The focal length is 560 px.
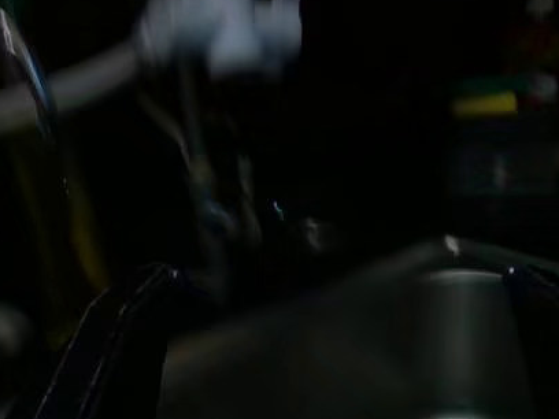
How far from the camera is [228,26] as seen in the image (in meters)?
0.288

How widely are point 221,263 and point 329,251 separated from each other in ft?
0.375

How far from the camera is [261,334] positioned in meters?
0.455

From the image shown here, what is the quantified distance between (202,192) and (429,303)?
0.813 feet

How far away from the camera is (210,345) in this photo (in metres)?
0.436

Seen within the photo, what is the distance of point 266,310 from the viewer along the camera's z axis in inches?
18.63

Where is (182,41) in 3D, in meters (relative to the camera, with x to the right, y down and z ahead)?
(-0.050, -0.087, 0.291)

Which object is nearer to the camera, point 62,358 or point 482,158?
point 62,358

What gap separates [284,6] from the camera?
308 millimetres

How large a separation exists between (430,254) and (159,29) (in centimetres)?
37.7

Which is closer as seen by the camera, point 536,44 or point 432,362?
point 432,362

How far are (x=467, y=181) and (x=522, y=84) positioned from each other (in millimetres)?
137

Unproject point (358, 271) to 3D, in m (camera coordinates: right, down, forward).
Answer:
(0.074, 0.059, 0.528)

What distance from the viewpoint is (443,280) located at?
0.539m

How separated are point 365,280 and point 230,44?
0.297 meters

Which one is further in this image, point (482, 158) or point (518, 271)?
point (482, 158)

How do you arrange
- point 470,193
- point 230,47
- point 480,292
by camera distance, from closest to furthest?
point 230,47, point 480,292, point 470,193

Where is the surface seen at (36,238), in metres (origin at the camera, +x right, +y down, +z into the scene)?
(-0.170, 0.020, 0.392)

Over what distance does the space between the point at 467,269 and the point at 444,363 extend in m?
0.099

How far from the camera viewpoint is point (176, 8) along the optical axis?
0.287m

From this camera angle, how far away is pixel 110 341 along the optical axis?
0.256ft

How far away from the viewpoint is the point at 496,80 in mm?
642

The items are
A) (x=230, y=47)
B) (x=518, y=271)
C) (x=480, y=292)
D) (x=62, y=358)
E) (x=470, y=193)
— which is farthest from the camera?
(x=470, y=193)
